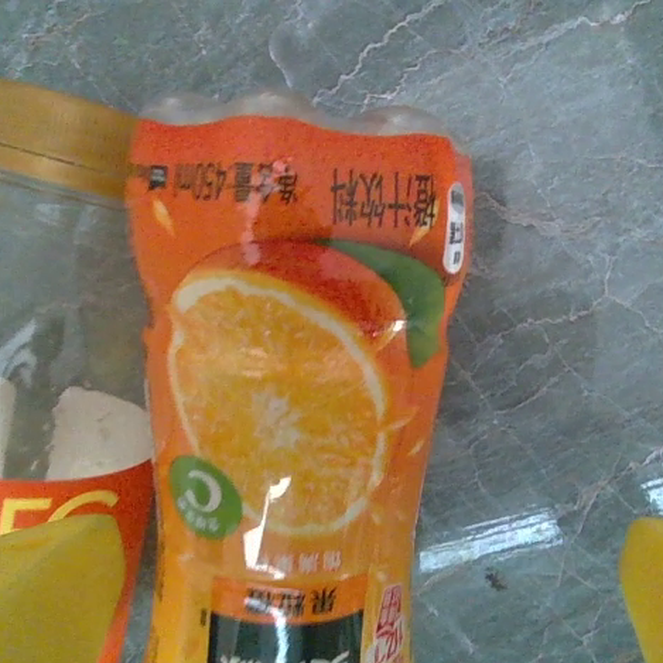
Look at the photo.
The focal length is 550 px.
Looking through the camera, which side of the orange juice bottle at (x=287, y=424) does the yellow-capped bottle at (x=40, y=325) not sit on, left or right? right
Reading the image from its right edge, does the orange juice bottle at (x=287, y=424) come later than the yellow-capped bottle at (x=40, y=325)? no
